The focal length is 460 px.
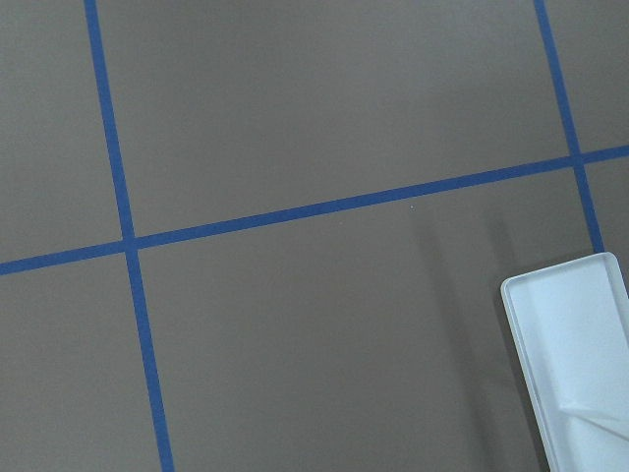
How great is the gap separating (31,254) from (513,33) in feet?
1.528

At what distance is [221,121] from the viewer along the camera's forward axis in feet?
1.307

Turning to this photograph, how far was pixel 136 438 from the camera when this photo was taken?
1.227 ft

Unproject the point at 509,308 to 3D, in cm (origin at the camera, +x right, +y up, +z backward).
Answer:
(16.6, -5.9, -39.1)

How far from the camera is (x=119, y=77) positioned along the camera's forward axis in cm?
39.7

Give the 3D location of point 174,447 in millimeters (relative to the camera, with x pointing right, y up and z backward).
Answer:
(-115, -172, -375)

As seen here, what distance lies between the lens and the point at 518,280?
0.398 meters

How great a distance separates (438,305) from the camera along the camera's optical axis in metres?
0.395

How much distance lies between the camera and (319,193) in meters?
0.398

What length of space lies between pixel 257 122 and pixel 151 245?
0.458 ft

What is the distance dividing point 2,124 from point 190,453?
320 millimetres

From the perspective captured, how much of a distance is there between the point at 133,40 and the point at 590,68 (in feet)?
1.357

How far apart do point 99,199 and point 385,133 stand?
25.3cm

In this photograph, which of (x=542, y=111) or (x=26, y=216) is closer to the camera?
(x=26, y=216)

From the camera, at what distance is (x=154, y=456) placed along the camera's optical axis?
0.374m

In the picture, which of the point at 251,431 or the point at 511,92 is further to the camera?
the point at 511,92

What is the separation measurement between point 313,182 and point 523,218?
18.9 cm

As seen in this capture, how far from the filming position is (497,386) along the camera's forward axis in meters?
0.392

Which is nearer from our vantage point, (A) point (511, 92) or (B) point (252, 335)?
(B) point (252, 335)

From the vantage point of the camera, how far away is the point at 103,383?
0.376 m

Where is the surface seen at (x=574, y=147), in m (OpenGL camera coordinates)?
(0.235, 0.082, -0.412)
